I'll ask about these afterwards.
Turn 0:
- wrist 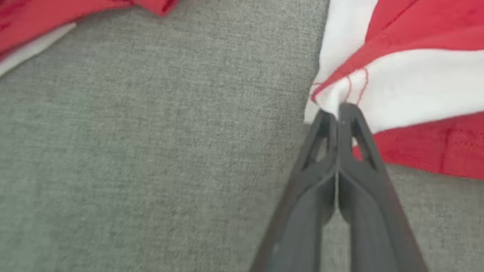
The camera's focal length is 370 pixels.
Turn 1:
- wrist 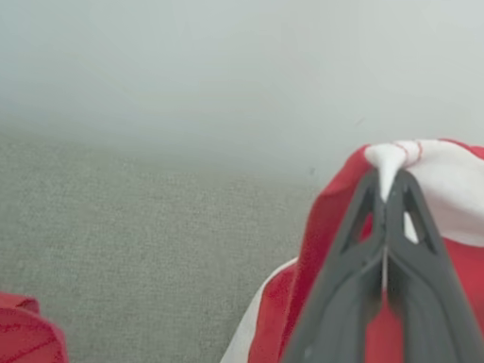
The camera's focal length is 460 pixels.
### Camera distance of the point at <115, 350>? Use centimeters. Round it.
It's roughly 26cm from the lens.

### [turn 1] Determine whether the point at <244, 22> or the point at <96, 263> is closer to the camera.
The point at <96, 263>, by the look of it.

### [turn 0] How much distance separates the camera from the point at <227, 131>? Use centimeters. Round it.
Close to 14cm.

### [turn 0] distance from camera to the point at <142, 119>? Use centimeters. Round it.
Somewhere near 14cm.

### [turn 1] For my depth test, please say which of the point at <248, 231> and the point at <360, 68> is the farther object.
The point at <360, 68> is further.

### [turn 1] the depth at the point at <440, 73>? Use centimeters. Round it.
Estimated at 50cm.

